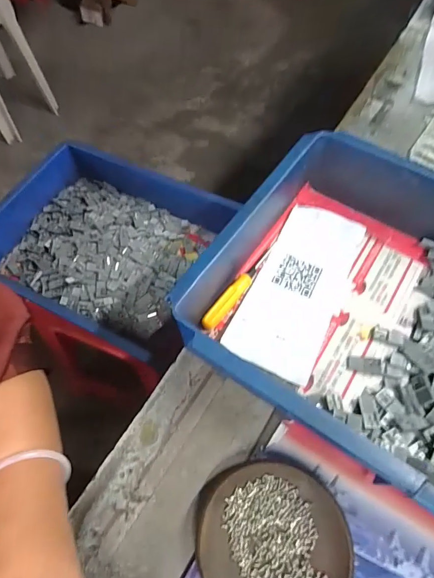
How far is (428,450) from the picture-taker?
0.30m

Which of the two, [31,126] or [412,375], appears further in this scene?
[31,126]

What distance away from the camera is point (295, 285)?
1.278 ft

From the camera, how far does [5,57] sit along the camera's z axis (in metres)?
1.68

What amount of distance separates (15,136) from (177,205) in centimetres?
123.9

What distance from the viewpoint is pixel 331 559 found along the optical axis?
0.26 meters

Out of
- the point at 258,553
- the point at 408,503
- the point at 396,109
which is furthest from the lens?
the point at 396,109

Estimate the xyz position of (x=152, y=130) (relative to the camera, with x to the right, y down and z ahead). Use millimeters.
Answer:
(-273, -652, 1552)

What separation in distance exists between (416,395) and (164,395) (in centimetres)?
22.7

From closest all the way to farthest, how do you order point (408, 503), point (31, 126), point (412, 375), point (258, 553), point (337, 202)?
point (258, 553) < point (408, 503) < point (412, 375) < point (337, 202) < point (31, 126)

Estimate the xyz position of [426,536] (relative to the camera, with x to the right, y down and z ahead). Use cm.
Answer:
(16.4, 19.5, 27.8)

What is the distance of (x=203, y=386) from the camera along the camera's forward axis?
0.33 metres

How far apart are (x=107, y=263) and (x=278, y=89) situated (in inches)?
54.84

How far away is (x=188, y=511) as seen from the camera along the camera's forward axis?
0.28 metres

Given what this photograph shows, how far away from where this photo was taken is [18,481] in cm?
22.2

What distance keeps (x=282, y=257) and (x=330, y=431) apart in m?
0.21

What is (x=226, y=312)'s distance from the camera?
0.36m

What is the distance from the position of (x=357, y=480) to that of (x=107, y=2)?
2585 millimetres

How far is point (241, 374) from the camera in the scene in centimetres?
26.3

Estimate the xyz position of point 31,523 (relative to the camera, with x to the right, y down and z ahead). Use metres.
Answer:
(-0.115, 0.145, 0.206)

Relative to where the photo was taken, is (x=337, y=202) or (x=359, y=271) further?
(x=337, y=202)

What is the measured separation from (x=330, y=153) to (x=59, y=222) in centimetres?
44.7

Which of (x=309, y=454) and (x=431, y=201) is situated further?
(x=431, y=201)
